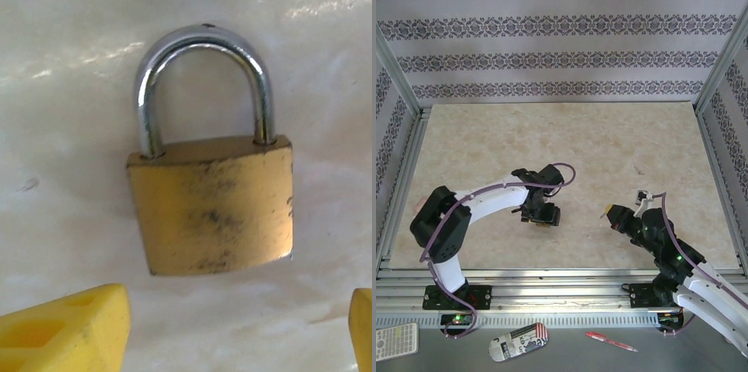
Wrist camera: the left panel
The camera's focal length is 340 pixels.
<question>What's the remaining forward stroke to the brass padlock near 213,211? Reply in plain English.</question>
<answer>The gripper's remaining advance to be level with the brass padlock near 213,211 is 1.5 cm.</answer>
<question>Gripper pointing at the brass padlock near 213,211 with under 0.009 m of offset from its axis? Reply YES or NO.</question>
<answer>NO.</answer>
